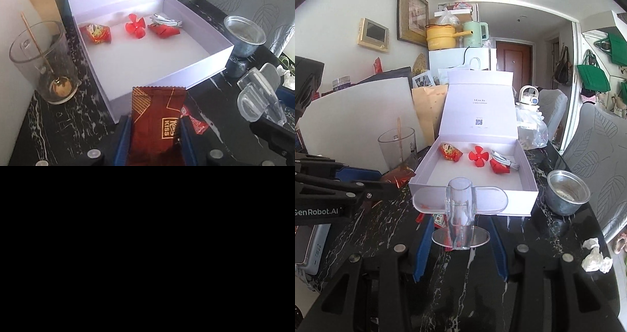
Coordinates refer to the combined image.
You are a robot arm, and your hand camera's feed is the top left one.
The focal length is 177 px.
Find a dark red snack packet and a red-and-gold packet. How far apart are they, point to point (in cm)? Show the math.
Dark red snack packet: at (157, 132), depth ≈ 11.4 cm
Red-and-gold packet: at (97, 32), depth ≈ 33.3 cm
Offset across the image ≈ 16.7 cm
Depth offset = 33.3 - 11.4 = 21.9 cm
Distance = √(offset across the image² + depth offset²) = √(16.7² + 21.9²) = 27.5 cm
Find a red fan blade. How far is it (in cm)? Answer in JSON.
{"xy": [136, 26], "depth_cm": 35.6}
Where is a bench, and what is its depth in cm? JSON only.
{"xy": [46, 132], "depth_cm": 22.2}
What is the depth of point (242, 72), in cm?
31.9
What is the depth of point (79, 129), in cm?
23.2
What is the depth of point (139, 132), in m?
0.115
